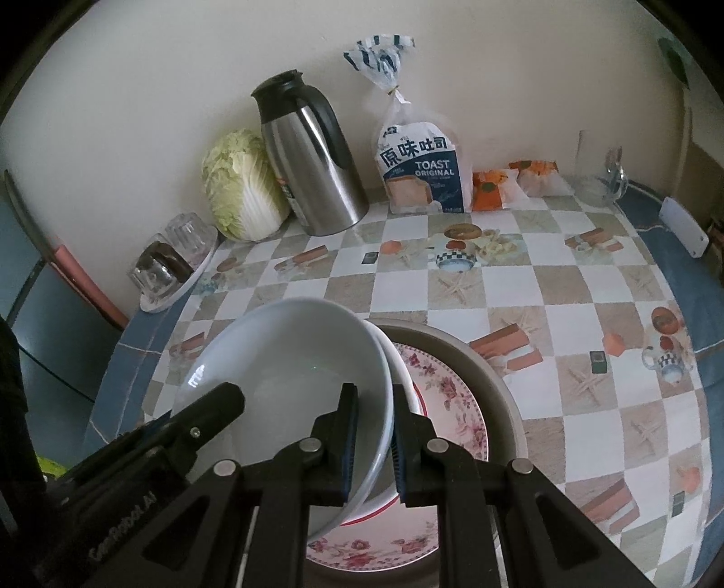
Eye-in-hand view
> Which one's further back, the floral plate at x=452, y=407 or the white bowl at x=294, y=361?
The floral plate, it's more distant.
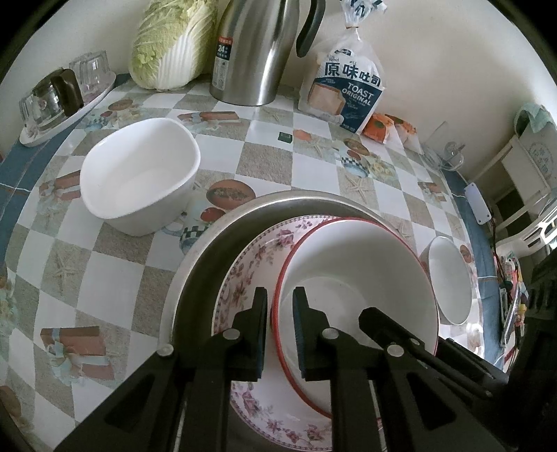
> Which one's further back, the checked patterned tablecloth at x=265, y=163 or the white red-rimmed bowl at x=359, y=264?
The checked patterned tablecloth, it's more distant.
